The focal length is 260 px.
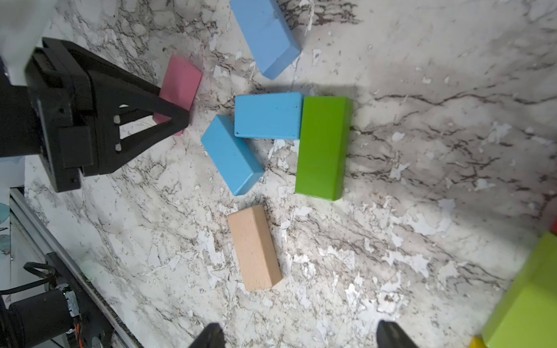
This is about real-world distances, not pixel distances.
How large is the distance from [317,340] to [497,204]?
14.7 centimetres

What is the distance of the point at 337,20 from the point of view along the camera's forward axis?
171 millimetres

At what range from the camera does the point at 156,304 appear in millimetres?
300

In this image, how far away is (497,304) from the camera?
0.126 metres

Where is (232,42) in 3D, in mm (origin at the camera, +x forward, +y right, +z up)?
(220, -36, 99)

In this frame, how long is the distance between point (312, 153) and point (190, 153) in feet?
0.454

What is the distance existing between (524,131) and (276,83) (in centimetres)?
15.1

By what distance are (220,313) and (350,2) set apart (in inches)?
10.16

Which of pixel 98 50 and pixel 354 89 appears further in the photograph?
pixel 98 50

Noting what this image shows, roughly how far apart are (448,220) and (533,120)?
2.33 inches

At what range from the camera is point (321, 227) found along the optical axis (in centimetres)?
18.0

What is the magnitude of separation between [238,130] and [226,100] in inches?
1.55

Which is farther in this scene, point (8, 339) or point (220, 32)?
point (8, 339)

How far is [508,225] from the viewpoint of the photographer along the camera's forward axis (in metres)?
0.123

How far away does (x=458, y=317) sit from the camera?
0.135 m

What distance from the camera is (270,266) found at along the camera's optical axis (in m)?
0.194

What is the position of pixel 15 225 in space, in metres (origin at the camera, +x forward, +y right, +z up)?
(0.548, -0.533, -0.100)

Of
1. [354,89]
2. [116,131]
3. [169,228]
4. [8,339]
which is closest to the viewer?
[354,89]

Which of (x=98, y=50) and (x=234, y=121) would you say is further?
(x=98, y=50)

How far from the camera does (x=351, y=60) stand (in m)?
0.166

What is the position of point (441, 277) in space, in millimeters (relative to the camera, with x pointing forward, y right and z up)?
(140, 95, -56)

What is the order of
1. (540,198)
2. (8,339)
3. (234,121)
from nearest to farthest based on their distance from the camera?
(540,198), (234,121), (8,339)

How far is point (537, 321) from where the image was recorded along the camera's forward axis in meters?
0.106
